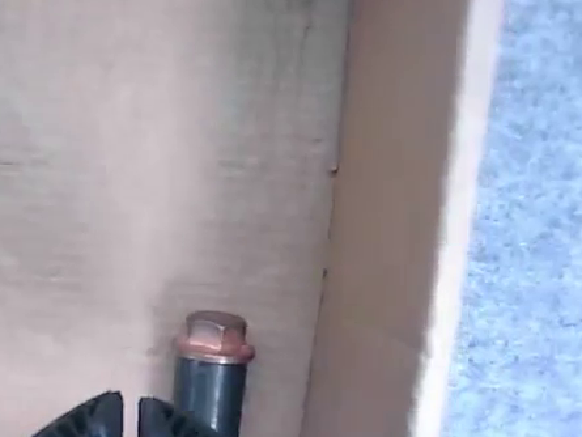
quick one: does the copper hex-head bolt move right or left to get to the cardboard box at (25, 178)?
left
To head to the cardboard box at (25, 178), should the copper hex-head bolt move down or up in the image?
up
In the robot's view, is the copper hex-head bolt narrower than 0.7 centimetres? Return a boolean.
False
